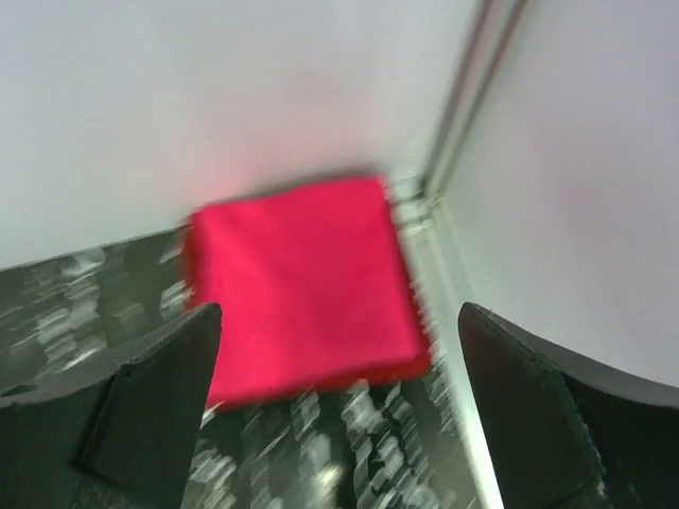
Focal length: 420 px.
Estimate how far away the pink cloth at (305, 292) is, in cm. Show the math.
Actual size ≈ 21.7 cm
Opposite edges: (290, 191), (320, 389)
Apparent size = √((320 - 290)² + (389 - 191)²) = 200 px
Distance = focal length · actual size / apparent size = 420 · 21.7 / 200 = 45.6 cm
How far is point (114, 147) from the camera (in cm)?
33.3
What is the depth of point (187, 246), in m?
0.472
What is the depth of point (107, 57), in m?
0.254
